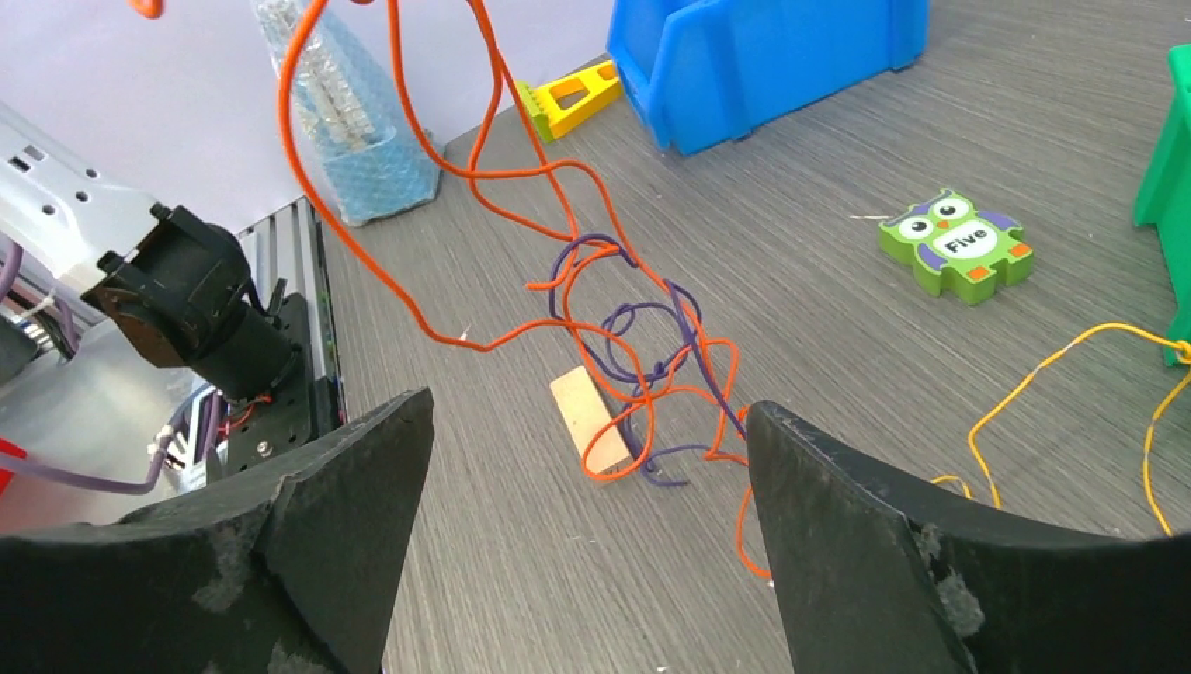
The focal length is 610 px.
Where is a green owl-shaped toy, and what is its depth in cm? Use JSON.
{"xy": [961, 246], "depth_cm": 32.6}
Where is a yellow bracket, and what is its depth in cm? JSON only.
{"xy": [559, 111], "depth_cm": 60.0}
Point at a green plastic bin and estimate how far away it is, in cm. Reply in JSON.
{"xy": [1163, 195], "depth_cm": 29.3}
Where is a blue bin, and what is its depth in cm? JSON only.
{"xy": [725, 62], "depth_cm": 44.3}
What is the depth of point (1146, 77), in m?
0.382
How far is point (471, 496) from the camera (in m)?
0.356
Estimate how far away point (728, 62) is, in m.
0.444
